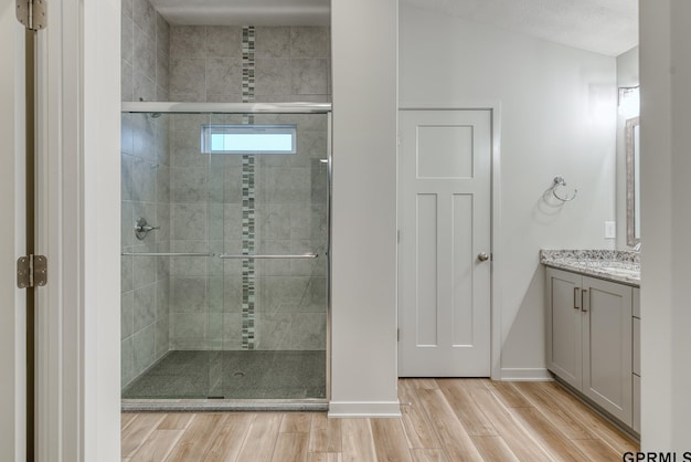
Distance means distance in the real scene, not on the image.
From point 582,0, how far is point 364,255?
83.8 inches

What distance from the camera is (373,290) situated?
98.6 inches

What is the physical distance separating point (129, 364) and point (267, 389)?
93 centimetres

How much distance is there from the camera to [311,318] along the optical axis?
265cm

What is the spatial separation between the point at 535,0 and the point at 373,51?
120cm

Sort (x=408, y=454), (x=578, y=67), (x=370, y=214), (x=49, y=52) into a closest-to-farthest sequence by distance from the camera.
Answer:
(x=49, y=52) → (x=408, y=454) → (x=370, y=214) → (x=578, y=67)

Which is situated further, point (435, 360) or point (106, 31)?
point (435, 360)

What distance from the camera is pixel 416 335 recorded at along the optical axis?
3168 millimetres

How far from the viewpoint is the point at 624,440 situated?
2208 millimetres

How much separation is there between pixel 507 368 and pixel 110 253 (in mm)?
2860

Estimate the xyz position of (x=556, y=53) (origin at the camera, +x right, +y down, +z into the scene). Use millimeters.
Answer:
(1605, -1344, 3139)

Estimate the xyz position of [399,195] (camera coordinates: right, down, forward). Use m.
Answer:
(0.41, -0.27, 3.15)

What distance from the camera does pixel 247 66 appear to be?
359 cm

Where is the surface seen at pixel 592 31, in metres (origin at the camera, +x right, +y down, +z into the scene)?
(1.73, -1.40, 2.90)

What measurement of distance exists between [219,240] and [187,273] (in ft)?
1.05

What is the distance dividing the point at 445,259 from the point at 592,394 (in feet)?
4.12

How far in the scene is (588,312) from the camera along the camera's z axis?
2.57 meters

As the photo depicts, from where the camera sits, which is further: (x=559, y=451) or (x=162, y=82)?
(x=162, y=82)

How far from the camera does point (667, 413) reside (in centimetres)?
98

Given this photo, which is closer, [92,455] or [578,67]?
[92,455]

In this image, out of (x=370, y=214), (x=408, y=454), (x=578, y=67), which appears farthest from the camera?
(x=578, y=67)

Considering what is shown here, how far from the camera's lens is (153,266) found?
275 cm

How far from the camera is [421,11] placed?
3.12 meters
